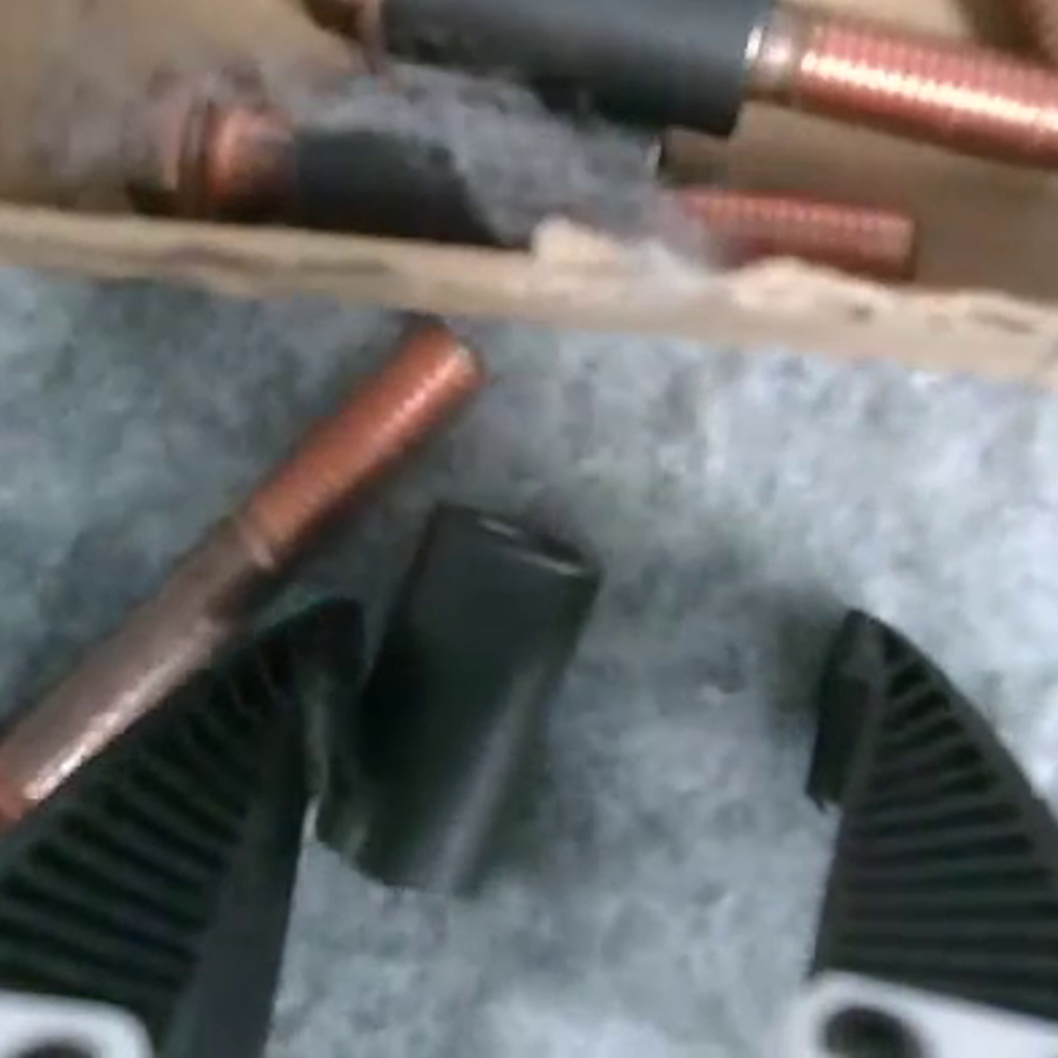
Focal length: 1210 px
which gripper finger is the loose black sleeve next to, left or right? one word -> Left
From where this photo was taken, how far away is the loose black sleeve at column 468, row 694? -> 0.118m
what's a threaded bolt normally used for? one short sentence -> It is used to fasten parts together.
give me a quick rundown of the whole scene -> Two black ribbed gripper fingers reach in over a mottled grey surface, where a bare copper-coloured bolt and a loose black sleeve are lying. Along the top is a brown cardboard-like container holding more copper-coloured bolts with black sleeves on them. The image is a bit blurry.
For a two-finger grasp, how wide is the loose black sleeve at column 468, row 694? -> 0.017m
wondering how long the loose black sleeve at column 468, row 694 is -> 0.037m
